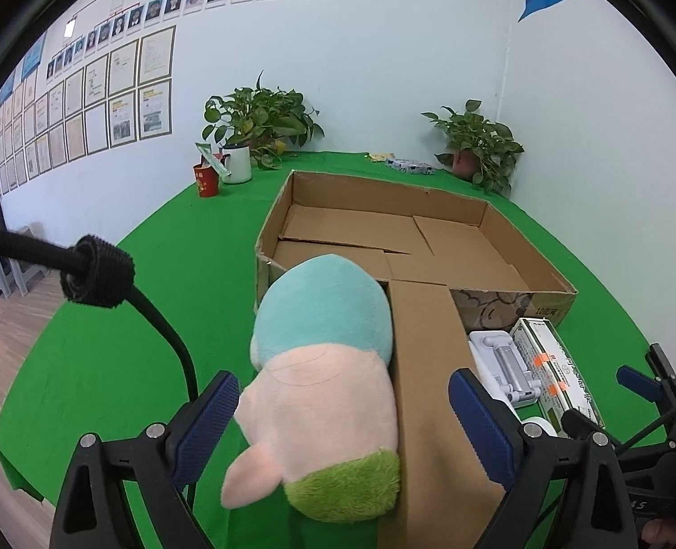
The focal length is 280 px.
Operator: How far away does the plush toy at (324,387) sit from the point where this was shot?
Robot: 0.148 m
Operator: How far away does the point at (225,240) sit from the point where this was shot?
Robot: 0.505 m
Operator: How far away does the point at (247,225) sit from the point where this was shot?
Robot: 0.562 m
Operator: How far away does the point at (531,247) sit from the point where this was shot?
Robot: 0.433 m
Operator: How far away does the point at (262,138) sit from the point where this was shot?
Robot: 1.012 m
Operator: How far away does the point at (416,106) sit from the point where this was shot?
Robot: 1.161 m
